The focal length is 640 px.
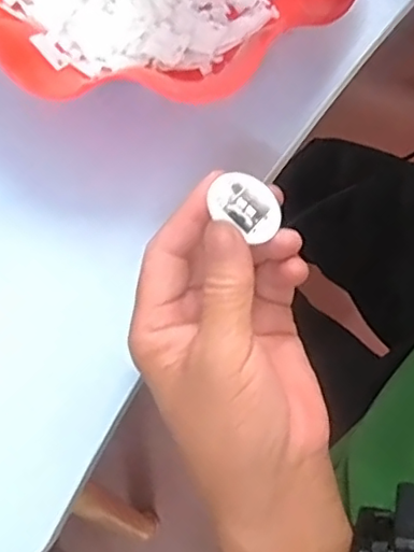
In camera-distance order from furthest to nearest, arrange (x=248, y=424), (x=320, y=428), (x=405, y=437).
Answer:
(x=405, y=437)
(x=320, y=428)
(x=248, y=424)

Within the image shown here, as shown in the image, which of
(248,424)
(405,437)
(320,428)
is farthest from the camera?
(405,437)

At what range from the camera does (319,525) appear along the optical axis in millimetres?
261

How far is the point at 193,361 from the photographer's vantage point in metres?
0.252

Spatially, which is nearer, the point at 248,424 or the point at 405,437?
the point at 248,424

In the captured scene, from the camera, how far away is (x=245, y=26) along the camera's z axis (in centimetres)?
35.0

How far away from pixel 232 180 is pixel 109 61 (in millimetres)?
116

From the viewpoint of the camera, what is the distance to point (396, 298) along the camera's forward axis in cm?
51.7

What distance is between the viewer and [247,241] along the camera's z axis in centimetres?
26.3

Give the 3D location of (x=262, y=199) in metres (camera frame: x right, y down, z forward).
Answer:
(0.025, -0.033, 0.276)

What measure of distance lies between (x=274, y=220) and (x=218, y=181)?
0.029 m

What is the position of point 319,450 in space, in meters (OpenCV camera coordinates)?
(0.047, 0.071, 0.267)

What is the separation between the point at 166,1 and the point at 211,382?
0.219 m

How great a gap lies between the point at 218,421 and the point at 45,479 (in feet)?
0.379

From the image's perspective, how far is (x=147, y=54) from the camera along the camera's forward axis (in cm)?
34.4

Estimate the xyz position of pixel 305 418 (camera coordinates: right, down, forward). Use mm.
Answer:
(41, 57, 264)

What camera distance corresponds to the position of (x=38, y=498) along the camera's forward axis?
0.319 meters

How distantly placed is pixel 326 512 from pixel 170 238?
5.03 inches

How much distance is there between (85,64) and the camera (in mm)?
341

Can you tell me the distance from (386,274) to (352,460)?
0.184m

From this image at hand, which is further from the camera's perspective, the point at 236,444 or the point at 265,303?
the point at 265,303

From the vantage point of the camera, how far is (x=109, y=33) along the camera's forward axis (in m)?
0.344
